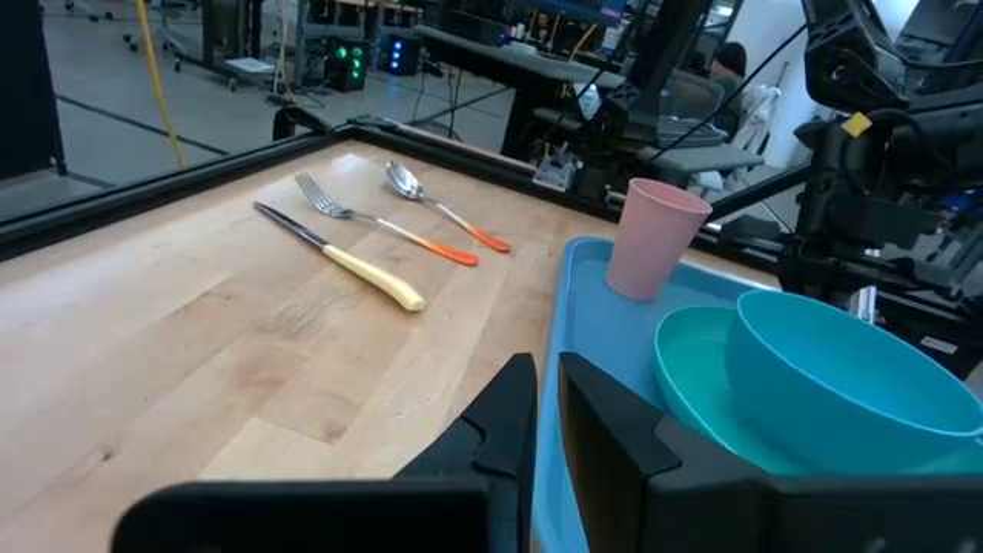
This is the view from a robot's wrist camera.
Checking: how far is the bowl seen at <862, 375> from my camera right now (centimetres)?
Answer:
41
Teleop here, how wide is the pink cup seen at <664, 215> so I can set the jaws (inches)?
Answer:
3
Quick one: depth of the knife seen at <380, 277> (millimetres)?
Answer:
423
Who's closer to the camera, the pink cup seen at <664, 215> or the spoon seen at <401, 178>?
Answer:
pink cup
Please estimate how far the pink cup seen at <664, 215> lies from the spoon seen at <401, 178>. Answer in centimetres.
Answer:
33
